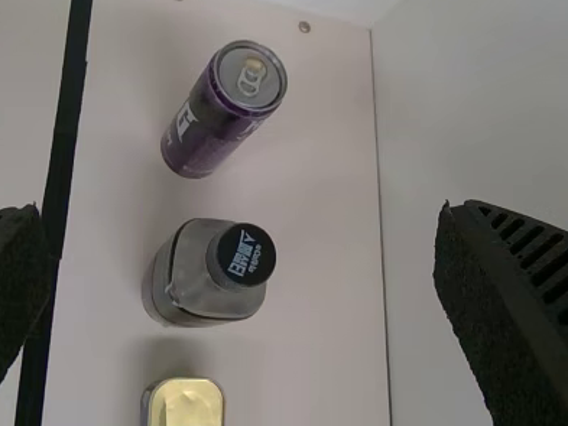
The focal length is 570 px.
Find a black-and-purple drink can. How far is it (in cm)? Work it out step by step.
Location: (242, 85)
Opposite edges: (195, 84), (248, 136)
Size in pixels = √((248 - 195)² + (136 - 84)²) = 74 px
Real size ≈ 5.3 cm
Distance = focal length × real size / size in pixels = 570 × 5.3 / 74 = 40.8 cm
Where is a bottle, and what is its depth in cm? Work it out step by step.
Location: (205, 277)
Opposite edges: (204, 324), (213, 219)
Size in pixels = √((213 - 204)² + (324 - 219)²) = 105 px
Real size ≈ 6.9 cm
Distance = focal length × real size / size in pixels = 570 × 6.9 / 105 = 37.5 cm
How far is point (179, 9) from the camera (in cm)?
56.2
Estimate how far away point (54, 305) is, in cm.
43.6
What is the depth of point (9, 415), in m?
0.403
